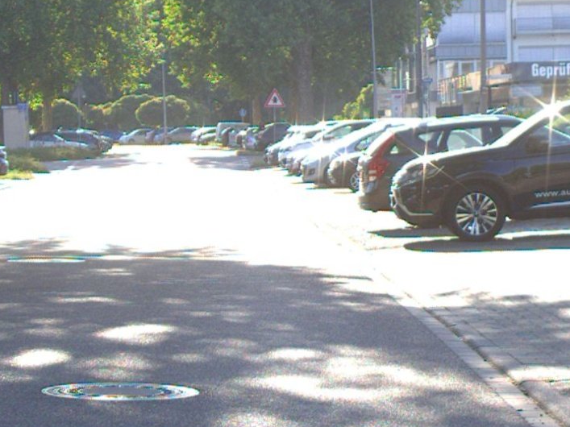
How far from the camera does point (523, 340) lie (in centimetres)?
1883

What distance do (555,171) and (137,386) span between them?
59.5ft

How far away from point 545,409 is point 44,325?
20.1ft

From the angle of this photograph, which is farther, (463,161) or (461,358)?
(463,161)

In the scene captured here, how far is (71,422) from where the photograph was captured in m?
13.9

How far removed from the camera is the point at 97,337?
18921 millimetres

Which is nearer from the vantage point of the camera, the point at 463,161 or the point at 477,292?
the point at 477,292

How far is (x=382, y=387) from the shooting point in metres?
15.8

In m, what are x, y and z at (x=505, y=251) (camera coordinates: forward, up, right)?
(29.78, -0.41, 2.37)

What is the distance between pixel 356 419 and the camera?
560 inches

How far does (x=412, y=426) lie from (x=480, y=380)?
2387mm

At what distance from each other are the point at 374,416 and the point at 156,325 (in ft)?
19.5

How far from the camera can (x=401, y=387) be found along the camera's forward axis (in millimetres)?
15797

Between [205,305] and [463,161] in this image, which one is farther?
[463,161]

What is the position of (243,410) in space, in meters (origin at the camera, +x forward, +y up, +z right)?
(14.55, -1.03, -0.22)

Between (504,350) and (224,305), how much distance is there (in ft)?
14.9

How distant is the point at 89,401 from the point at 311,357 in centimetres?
311

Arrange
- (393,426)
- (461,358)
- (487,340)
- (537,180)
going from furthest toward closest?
(537,180) → (487,340) → (461,358) → (393,426)

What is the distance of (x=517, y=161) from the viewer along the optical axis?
109 feet

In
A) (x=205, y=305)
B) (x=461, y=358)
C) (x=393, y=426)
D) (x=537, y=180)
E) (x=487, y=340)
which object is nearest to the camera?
(x=393, y=426)

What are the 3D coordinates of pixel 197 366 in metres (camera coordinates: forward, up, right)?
(16.99, -0.94, -0.54)

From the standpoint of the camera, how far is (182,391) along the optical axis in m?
15.5

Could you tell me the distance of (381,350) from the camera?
59.2 ft
